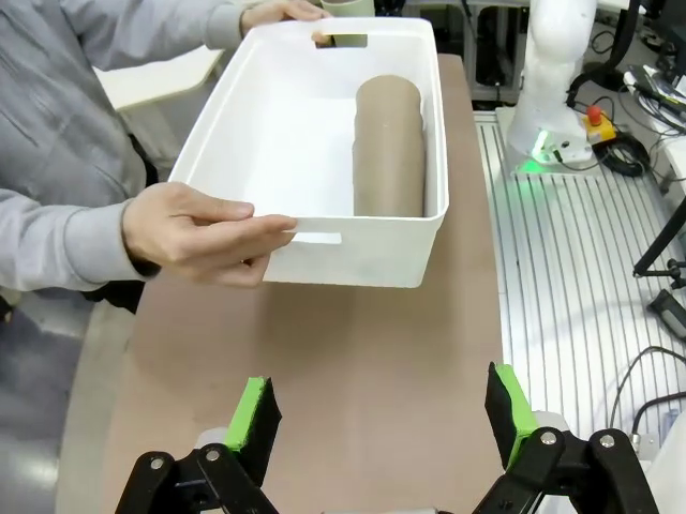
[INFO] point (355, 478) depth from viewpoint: 44.9 centimeters
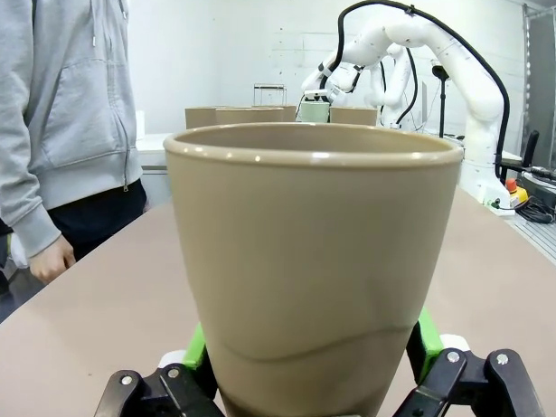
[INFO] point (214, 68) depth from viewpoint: 342.4 centimeters
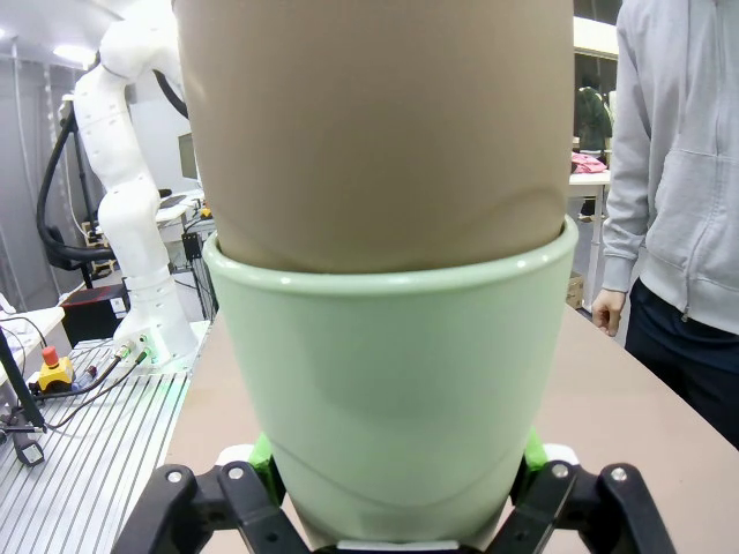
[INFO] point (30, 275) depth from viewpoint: 299.3 centimeters
